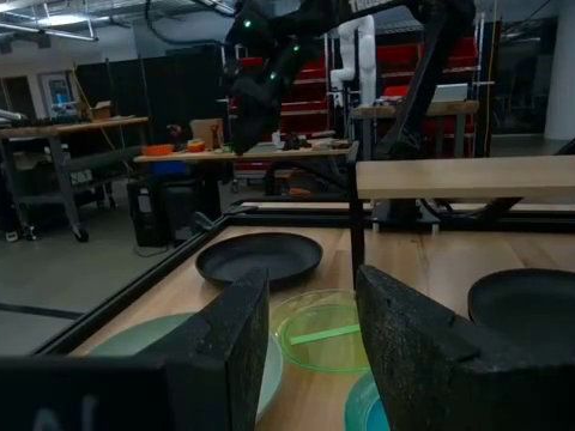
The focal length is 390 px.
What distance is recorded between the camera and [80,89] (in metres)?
4.03

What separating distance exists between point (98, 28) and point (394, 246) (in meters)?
5.48

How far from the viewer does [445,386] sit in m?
0.06

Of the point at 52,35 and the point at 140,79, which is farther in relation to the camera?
the point at 52,35

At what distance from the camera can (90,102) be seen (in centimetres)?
431.3

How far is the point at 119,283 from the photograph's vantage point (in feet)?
8.38

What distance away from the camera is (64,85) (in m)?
4.69

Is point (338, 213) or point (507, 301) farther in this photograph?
point (338, 213)

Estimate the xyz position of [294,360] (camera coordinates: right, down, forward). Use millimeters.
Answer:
(7, 149, 395)

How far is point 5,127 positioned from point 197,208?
1969mm

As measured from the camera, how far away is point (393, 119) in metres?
2.73

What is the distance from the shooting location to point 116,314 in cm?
50.5

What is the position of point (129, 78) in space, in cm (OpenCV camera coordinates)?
(-167.9, -146.1, 411.3)

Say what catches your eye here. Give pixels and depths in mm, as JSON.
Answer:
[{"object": "bench", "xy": [425, 256], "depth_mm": 622}]

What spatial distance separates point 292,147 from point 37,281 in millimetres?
2113

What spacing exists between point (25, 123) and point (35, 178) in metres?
0.50

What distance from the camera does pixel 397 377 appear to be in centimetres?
7.9
